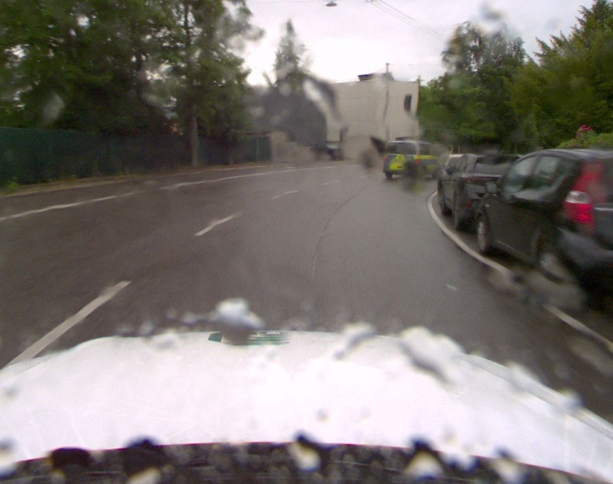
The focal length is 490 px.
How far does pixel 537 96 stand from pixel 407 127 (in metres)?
26.3

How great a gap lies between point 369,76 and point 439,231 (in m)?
40.2

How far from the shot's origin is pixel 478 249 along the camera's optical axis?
25.8ft

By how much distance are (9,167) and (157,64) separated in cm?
816

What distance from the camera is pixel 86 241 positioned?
24.0 feet

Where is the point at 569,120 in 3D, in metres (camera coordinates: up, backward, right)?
(5.51, -22.99, 11.63)

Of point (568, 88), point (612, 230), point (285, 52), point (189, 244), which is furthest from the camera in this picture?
point (285, 52)

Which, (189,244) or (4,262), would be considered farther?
(189,244)

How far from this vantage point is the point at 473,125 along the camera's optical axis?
177 feet

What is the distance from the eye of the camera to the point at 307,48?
6059cm

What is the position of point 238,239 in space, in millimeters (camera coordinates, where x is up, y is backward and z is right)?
(45, -7965, -1136)

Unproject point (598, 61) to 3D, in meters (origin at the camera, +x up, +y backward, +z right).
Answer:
(8.24, -23.11, 13.22)

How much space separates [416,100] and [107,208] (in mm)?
44464

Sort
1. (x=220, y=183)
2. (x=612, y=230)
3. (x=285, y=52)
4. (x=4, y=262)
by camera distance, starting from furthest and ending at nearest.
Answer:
(x=285, y=52) > (x=220, y=183) > (x=4, y=262) > (x=612, y=230)

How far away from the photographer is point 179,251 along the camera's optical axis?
6934 millimetres

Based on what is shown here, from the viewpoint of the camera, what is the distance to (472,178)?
9537 mm

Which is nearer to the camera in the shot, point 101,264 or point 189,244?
point 101,264

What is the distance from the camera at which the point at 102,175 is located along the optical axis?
61.1 feet

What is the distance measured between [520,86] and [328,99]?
2725cm

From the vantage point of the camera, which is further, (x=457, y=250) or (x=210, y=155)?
(x=210, y=155)

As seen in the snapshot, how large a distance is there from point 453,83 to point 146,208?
5185 cm

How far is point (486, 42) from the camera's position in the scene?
2184 inches

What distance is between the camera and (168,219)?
382 inches
